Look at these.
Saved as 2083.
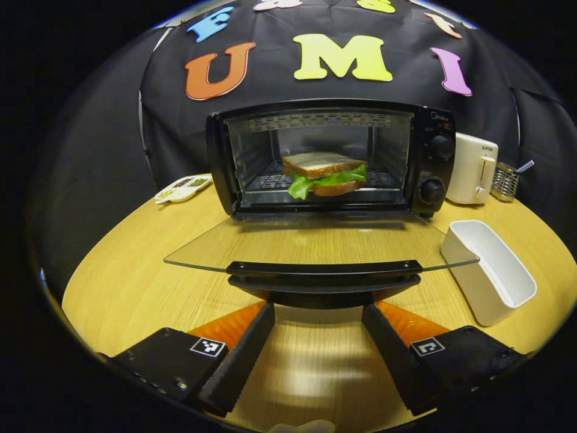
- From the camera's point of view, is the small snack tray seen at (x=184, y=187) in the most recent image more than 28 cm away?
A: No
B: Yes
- B
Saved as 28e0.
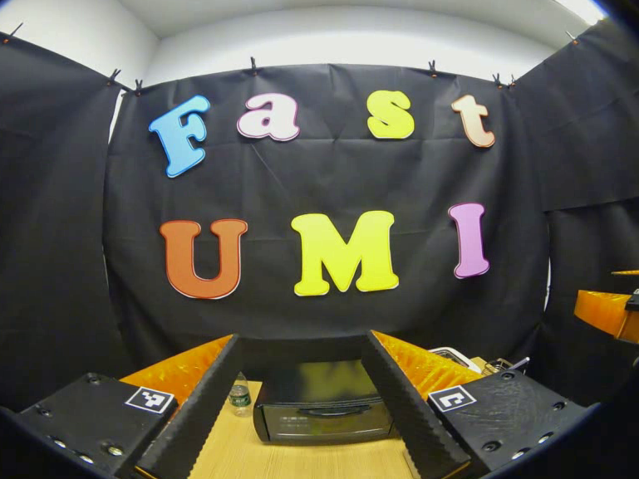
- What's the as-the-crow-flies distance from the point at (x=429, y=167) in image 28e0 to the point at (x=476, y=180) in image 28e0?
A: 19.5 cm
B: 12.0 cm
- A
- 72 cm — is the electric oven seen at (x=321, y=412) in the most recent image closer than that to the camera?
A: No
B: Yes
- B
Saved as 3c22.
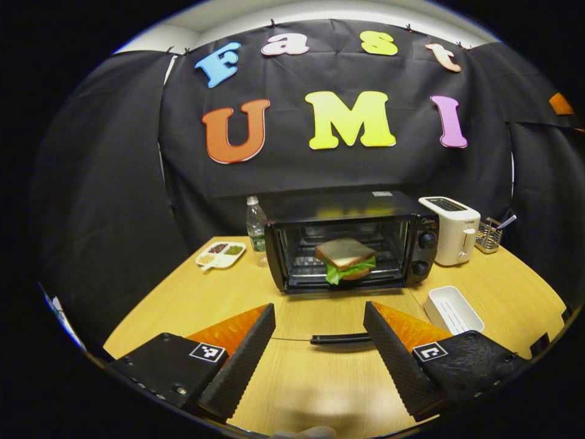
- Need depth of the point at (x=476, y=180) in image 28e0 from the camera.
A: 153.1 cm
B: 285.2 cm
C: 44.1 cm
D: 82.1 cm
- D
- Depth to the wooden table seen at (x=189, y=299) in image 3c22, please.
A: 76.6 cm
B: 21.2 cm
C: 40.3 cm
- C
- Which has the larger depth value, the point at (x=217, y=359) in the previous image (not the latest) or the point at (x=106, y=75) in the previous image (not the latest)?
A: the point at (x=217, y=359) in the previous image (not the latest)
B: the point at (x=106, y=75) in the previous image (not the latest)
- B
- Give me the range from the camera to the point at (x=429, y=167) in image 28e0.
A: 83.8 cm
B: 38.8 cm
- A
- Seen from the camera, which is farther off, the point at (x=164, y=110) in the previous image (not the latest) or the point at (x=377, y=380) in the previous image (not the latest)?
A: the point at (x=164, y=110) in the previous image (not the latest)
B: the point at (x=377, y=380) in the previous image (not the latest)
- A
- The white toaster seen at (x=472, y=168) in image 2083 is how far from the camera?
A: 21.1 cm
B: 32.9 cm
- A
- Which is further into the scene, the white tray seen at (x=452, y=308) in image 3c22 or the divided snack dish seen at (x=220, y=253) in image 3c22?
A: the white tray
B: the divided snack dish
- B
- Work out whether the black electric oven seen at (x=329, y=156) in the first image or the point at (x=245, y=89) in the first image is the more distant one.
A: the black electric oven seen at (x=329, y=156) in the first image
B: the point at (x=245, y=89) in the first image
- B
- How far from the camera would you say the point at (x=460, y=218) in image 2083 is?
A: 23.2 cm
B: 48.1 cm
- A
